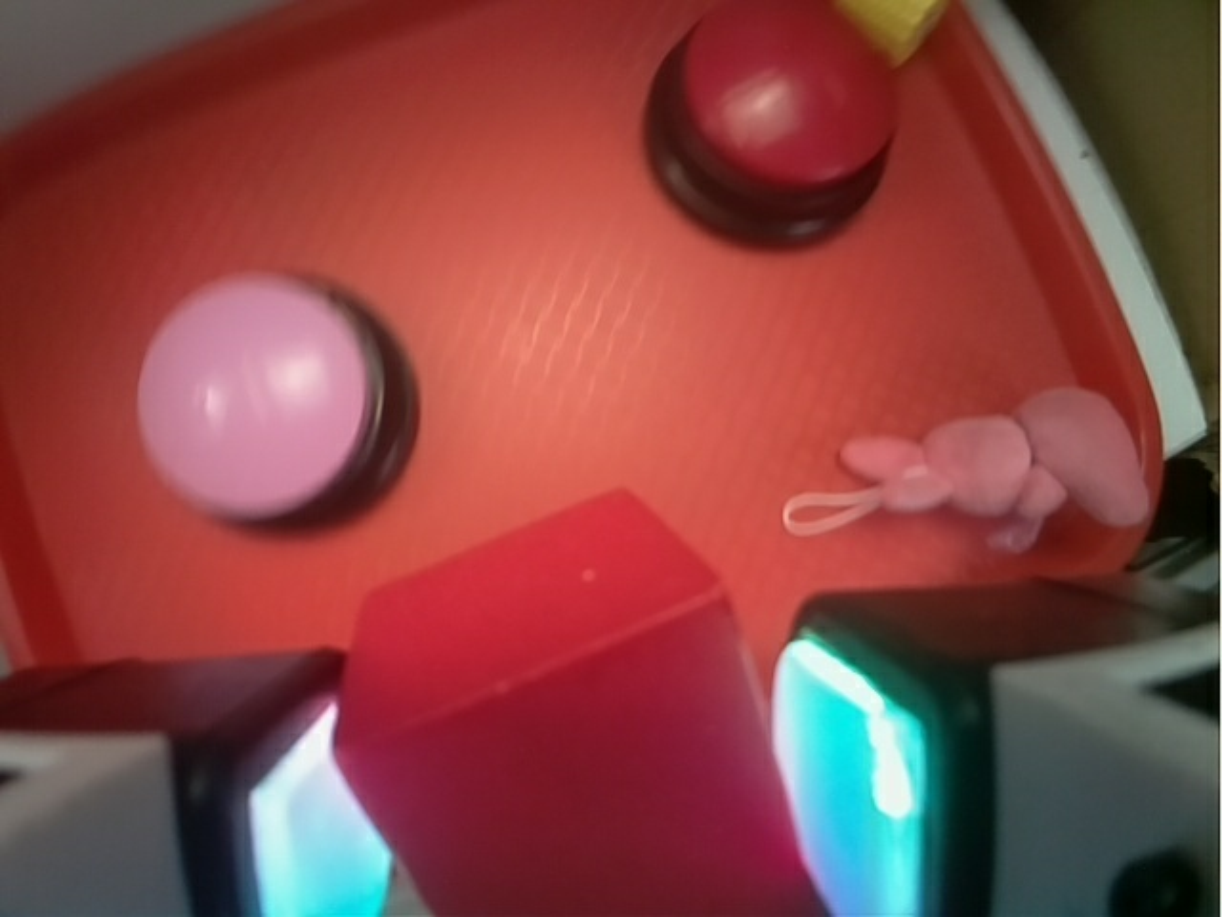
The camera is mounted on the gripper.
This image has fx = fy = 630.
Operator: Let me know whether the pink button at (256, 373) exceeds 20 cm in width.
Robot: no
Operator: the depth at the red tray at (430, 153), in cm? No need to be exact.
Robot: Close to 22 cm.
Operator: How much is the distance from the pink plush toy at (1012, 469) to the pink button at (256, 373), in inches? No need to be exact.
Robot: Around 9 in, point to point.
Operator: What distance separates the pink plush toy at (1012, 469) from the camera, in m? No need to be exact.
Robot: 0.19 m from the camera.
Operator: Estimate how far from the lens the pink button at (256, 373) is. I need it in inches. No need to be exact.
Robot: It's 7 in away.
